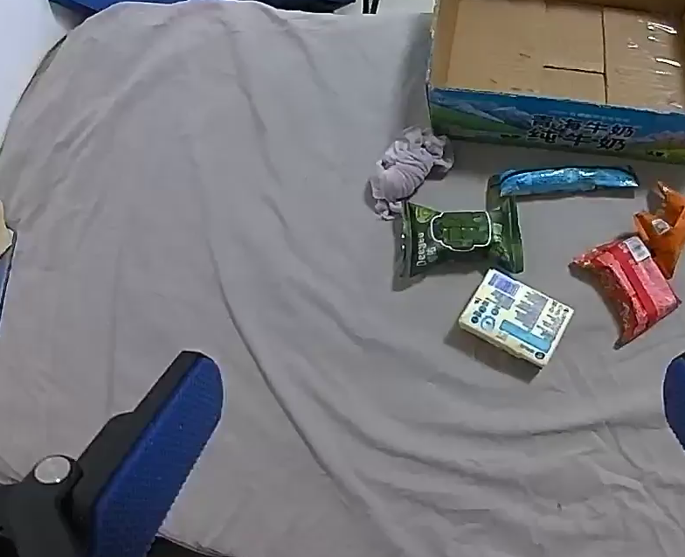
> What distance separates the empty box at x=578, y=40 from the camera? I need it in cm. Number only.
61.2
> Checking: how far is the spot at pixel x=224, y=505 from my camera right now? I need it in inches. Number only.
20.8
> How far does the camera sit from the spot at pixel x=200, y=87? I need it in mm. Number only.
704
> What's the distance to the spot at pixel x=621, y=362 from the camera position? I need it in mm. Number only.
498
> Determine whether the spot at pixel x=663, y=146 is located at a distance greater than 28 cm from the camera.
Yep
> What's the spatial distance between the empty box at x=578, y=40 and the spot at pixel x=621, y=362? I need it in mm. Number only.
423
